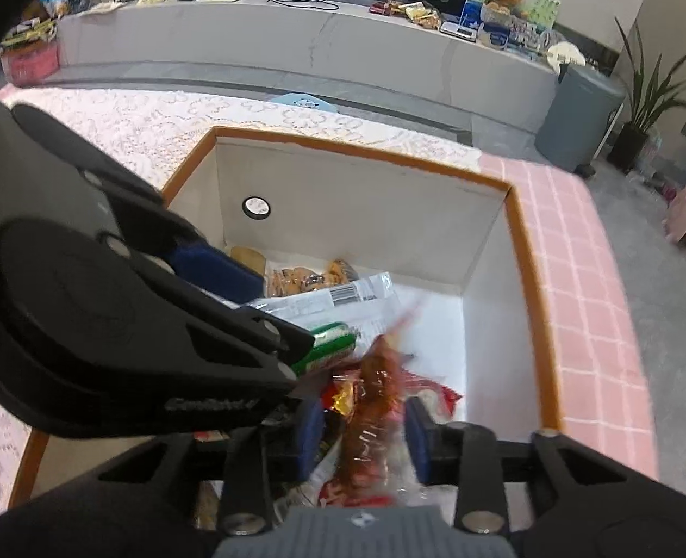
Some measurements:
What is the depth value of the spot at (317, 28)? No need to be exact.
I'd say 142 cm.

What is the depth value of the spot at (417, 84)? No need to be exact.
I'd say 152 cm.

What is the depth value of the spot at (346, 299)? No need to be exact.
I'd say 27 cm.

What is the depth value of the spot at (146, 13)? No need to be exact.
I'd say 142 cm.

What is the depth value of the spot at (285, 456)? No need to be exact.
I'd say 8 cm.

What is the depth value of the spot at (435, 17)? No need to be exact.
I'd say 141 cm.

